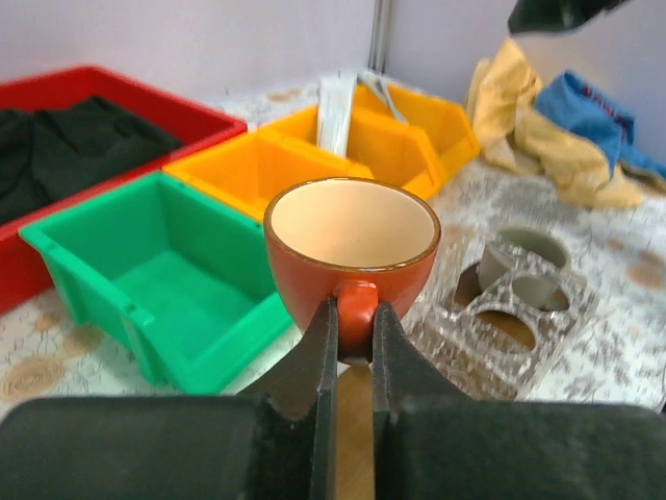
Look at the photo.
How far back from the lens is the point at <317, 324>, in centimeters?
11.8 centimeters or so.

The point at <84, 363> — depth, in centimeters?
I'd say 34.2 centimeters.

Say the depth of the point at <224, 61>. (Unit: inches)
Somewhere near 29.3 inches.

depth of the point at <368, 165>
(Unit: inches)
21.8 inches or so.

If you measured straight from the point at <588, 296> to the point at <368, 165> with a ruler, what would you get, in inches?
Looks like 13.3 inches.

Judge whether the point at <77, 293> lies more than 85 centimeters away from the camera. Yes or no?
no

